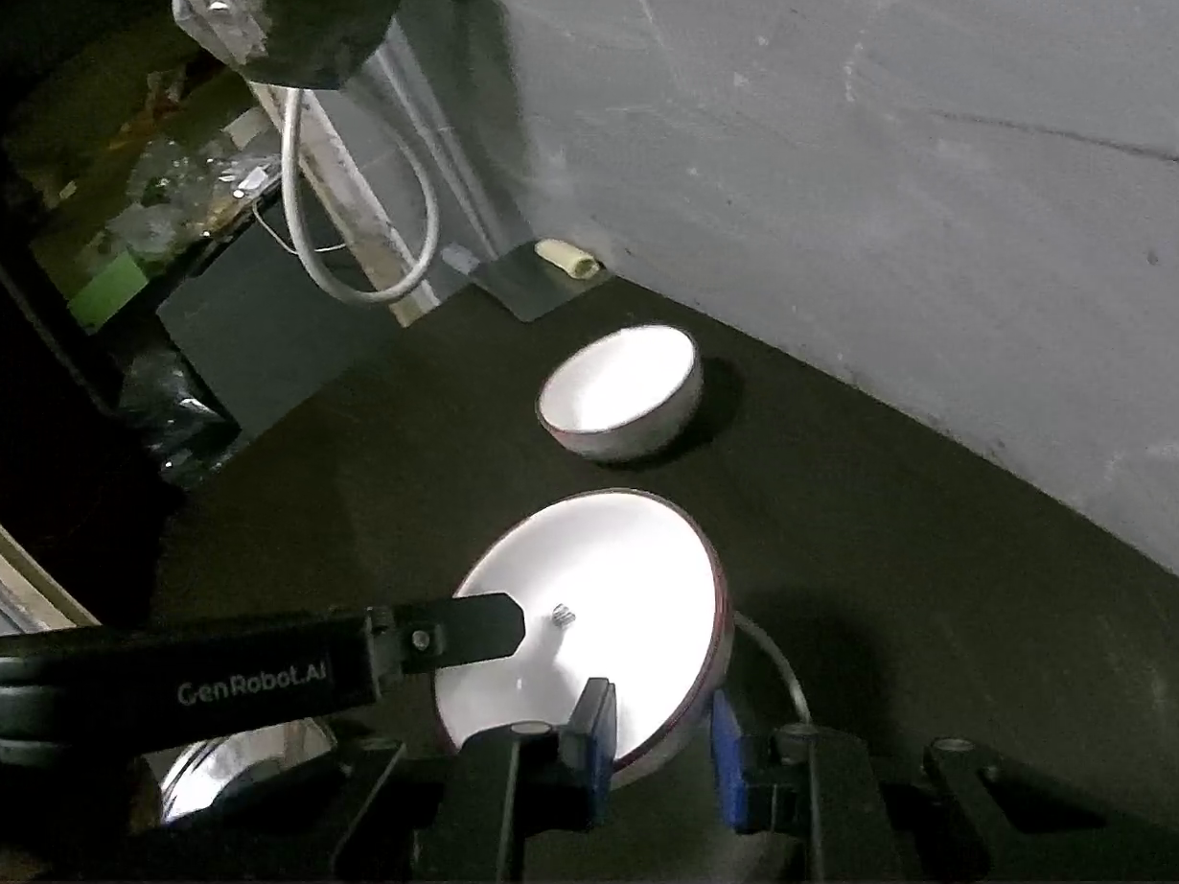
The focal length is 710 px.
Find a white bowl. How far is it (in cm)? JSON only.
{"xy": [628, 390], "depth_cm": 37.0}
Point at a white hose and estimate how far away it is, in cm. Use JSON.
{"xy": [308, 257], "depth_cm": 66.3}
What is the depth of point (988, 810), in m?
0.07
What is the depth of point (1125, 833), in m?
0.06
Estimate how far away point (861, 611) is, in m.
0.26
